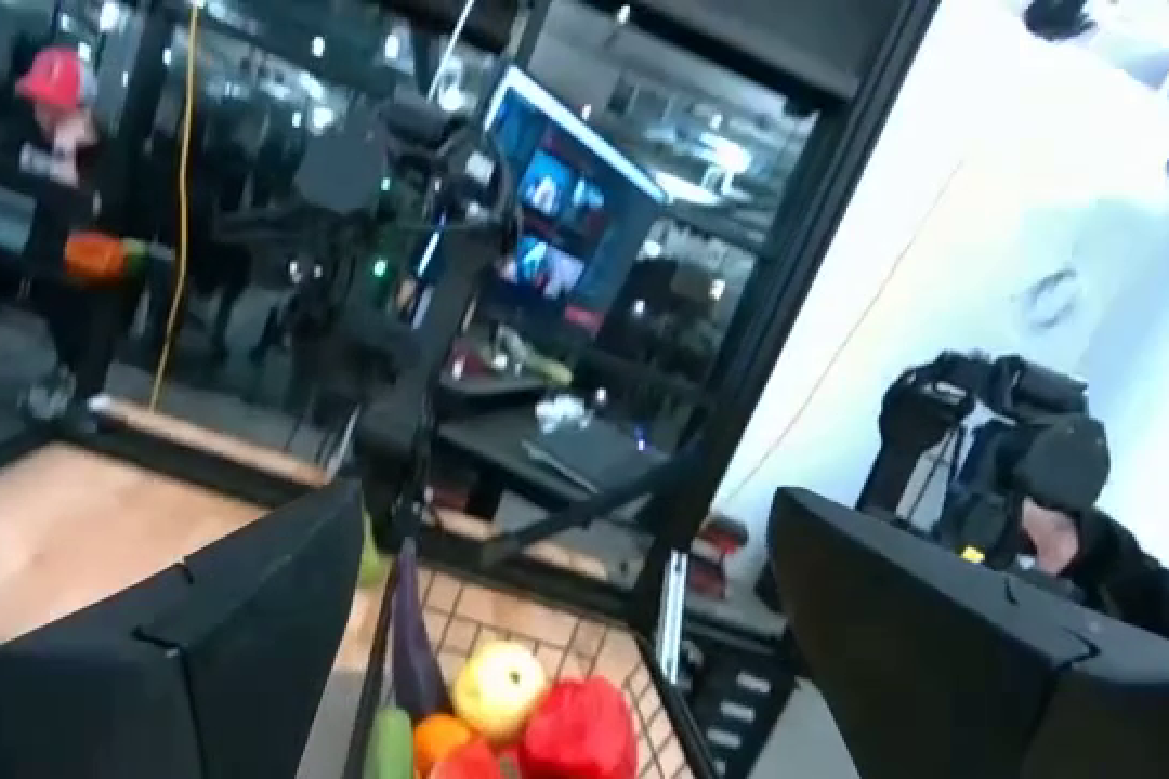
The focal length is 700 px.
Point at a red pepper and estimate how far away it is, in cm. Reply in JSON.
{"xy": [579, 732], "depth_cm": 47.8}
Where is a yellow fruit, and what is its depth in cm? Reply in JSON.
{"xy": [503, 680], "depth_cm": 52.2}
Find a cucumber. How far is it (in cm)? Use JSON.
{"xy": [392, 734], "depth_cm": 44.4}
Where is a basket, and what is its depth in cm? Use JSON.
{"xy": [583, 645], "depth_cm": 78.7}
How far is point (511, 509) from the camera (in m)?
1.133
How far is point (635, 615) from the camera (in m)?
0.901
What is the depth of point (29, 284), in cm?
224.3
